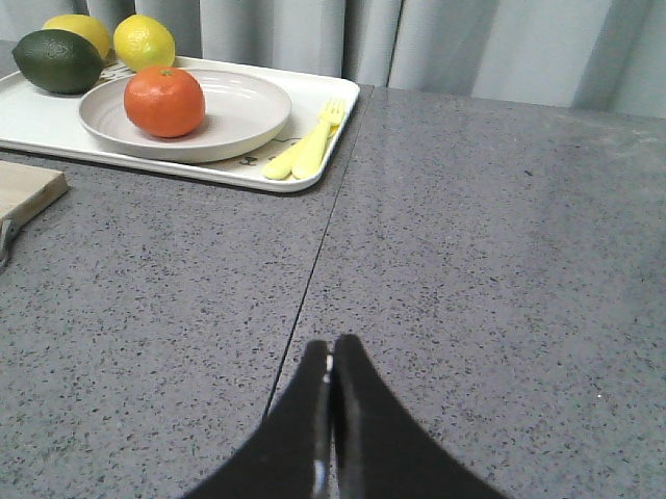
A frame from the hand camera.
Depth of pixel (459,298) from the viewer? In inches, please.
approx. 13.4 in
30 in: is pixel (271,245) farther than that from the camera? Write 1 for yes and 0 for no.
0
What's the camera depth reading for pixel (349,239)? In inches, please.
approx. 15.2 in
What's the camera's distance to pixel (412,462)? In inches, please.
approx. 2.7 in
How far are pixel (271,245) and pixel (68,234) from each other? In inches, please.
approx. 5.7 in
